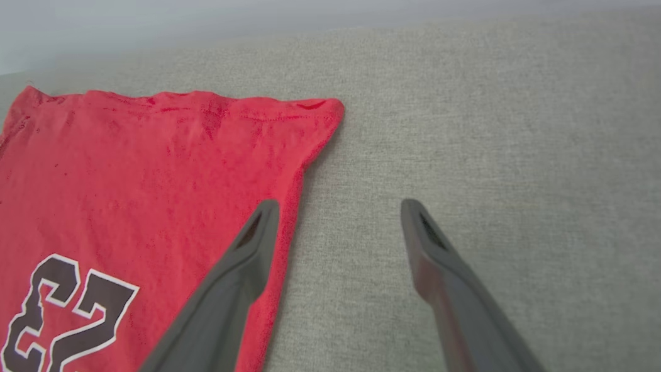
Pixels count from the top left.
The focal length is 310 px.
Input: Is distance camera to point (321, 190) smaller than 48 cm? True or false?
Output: true
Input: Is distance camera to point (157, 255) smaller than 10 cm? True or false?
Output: false
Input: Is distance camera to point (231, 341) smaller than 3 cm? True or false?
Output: false
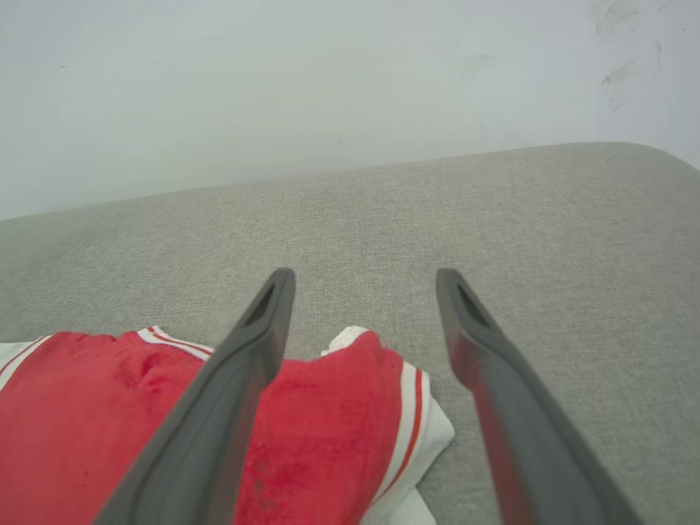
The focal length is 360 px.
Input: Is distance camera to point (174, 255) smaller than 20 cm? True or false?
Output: false
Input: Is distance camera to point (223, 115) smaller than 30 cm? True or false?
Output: false
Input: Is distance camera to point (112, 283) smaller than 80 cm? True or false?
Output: true
